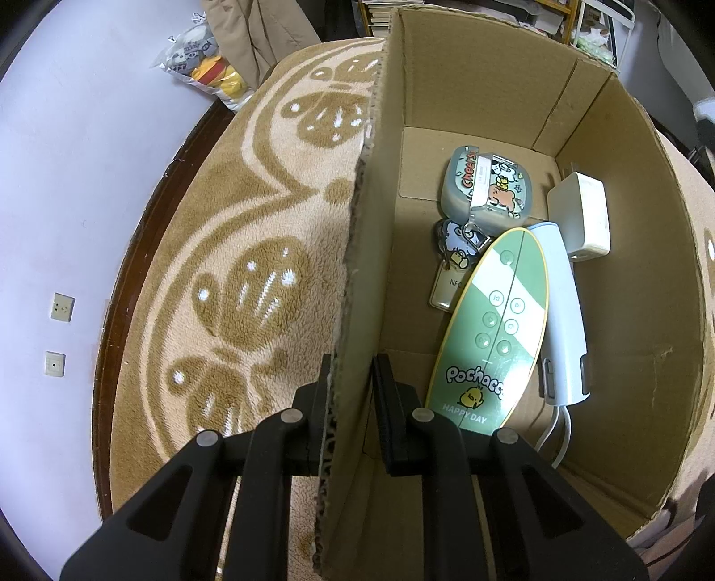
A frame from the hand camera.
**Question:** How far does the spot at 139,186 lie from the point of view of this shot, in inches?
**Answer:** Maybe 27.3 in.

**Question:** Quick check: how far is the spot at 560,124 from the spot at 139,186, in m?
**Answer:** approx 1.087 m

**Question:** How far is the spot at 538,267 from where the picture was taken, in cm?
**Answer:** The camera is 12.7 cm from the spot at 538,267.

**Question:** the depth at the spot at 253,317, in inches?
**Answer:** 7.5 in, roughly.

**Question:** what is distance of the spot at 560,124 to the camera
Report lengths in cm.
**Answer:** Roughly 12.9 cm.

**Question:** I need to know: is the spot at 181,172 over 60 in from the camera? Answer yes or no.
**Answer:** No

